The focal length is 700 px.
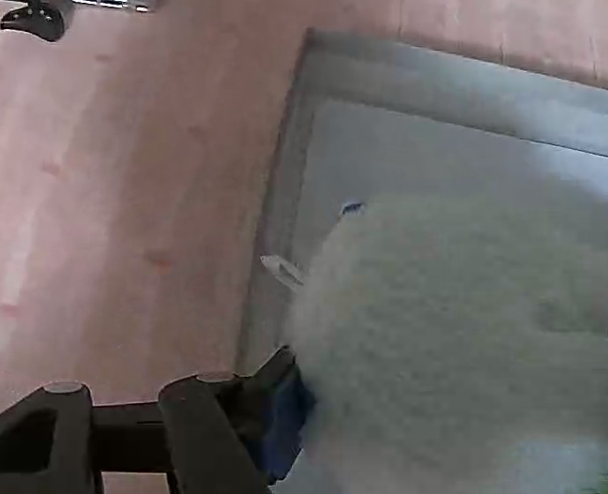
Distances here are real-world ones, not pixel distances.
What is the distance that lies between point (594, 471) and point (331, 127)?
15.0 centimetres

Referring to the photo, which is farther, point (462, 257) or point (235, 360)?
point (235, 360)

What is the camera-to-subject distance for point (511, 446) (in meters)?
0.12

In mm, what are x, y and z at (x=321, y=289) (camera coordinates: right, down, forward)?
(3, 8, 137)

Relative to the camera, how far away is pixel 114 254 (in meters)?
0.21

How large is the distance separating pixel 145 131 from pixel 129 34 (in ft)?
0.14

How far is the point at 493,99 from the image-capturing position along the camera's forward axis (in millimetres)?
231

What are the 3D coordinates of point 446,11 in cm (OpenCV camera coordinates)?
(5.7, -9.7, 27.3)

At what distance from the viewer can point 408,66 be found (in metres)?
0.23

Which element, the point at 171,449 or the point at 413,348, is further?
the point at 413,348

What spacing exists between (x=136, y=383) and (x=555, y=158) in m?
0.16

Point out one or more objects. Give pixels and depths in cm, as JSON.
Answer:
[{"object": "shallow grey tray", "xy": [320, 110], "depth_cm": 23.5}]

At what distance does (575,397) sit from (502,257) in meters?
0.03

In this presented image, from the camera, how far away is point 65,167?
0.22 metres

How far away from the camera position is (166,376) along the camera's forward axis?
195mm

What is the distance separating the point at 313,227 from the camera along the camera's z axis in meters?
0.22

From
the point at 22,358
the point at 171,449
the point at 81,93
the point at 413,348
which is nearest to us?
the point at 171,449

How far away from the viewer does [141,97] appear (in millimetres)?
235
